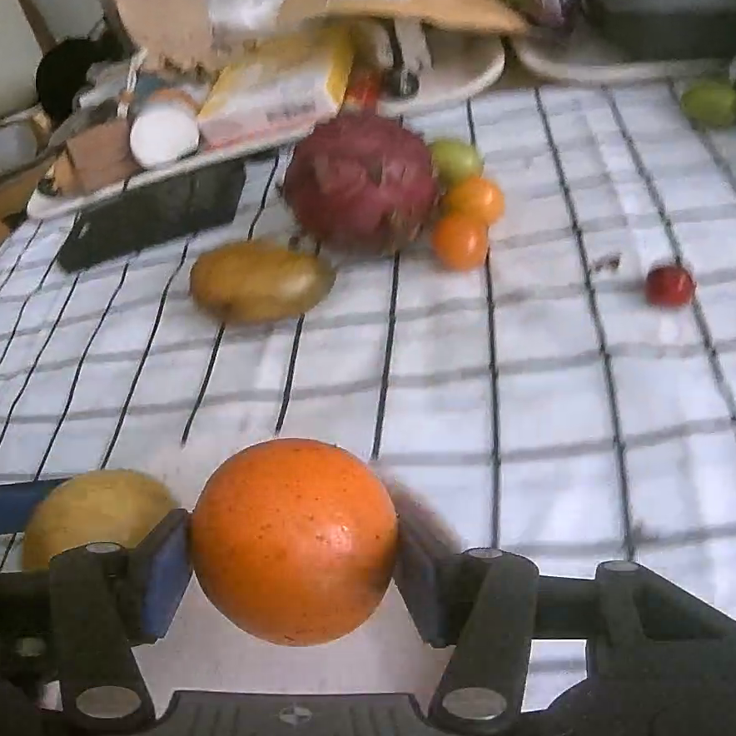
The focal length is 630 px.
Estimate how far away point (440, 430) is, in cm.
24.2
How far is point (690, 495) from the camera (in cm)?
17.9
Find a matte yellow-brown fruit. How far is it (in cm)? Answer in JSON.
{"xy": [100, 506], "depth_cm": 18.4}
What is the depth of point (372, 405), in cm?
26.3
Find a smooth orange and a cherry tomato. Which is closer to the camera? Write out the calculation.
Smooth orange: at (294, 529), depth: about 11.3 cm
Cherry tomato: at (668, 288), depth: about 22.4 cm
Comparison: 11.3 < 22.4
Closer: smooth orange
